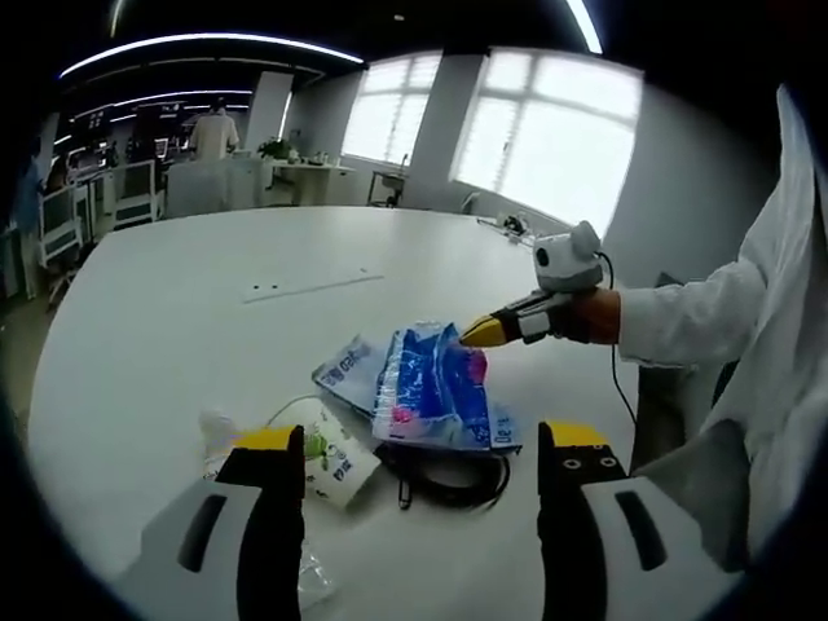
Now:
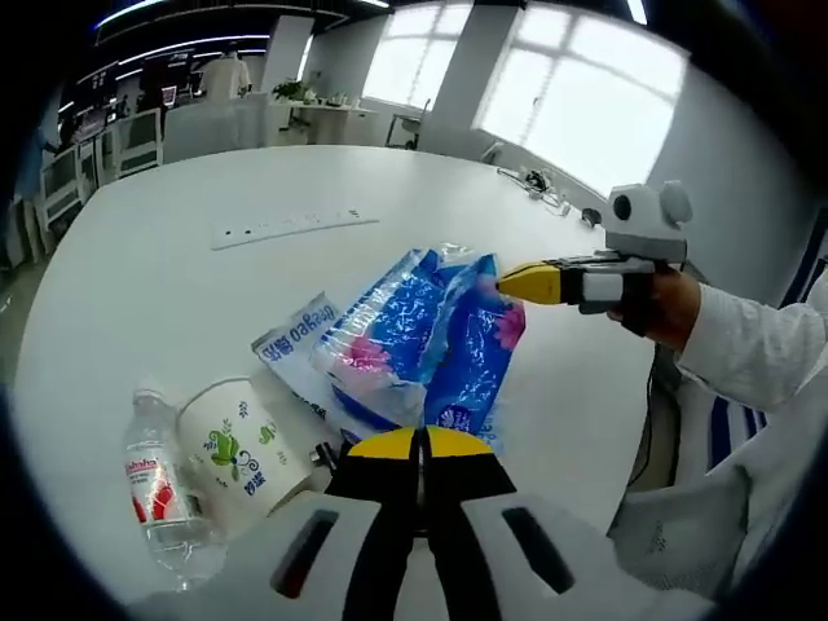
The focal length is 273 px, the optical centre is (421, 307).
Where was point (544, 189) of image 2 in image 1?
[521, 232]
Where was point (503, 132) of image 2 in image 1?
[479, 181]
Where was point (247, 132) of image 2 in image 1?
[239, 192]
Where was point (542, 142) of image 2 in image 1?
[516, 188]
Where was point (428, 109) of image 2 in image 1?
[406, 164]
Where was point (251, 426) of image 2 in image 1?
[333, 428]
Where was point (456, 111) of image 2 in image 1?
[432, 164]
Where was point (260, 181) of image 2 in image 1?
[272, 241]
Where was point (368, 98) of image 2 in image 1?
[347, 156]
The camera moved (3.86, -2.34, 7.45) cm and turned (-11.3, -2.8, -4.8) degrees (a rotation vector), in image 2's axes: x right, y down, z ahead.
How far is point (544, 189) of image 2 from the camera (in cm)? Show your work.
Same point in image 1: (521, 232)
Lens distortion: too large to triangulate
Estimated depth ≈ 149.8 cm
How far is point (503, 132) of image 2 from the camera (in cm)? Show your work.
Same point in image 1: (479, 181)
Lens distortion: too large to triangulate
Estimated depth ≈ 220.4 cm
